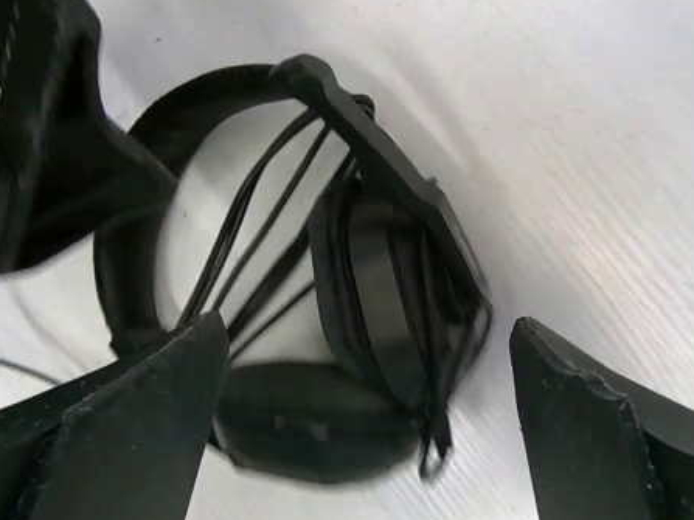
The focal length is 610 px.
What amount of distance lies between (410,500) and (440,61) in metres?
0.202

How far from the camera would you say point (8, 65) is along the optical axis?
16.4 cm

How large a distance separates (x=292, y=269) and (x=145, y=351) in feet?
0.595

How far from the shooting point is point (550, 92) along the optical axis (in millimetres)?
260

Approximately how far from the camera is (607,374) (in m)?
0.105

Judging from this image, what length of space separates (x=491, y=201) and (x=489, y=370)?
0.075m

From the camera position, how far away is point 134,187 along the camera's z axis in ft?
0.750

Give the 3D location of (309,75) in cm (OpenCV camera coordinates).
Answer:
(-1.4, -6.9, 22.8)

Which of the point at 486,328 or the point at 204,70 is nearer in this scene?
the point at 486,328

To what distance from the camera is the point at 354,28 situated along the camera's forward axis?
0.291m

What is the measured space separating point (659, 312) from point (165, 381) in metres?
0.209

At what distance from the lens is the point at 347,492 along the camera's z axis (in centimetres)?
28.7

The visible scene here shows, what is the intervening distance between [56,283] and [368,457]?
0.710 feet

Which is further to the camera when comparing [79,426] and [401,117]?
[401,117]

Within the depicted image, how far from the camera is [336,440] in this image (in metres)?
0.219

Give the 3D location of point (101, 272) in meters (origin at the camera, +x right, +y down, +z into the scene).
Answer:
(-0.118, 0.006, 0.302)

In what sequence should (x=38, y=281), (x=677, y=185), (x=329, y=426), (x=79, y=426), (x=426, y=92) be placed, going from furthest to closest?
(x=38, y=281) → (x=426, y=92) → (x=677, y=185) → (x=329, y=426) → (x=79, y=426)

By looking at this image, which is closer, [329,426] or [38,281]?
[329,426]

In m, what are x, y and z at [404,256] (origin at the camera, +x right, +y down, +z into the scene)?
(0.021, -0.001, 0.222)

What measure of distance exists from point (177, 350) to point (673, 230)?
0.690 ft

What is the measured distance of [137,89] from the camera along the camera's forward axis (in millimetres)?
330

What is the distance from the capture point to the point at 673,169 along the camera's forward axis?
0.243 meters

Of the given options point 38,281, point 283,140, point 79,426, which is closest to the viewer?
point 79,426
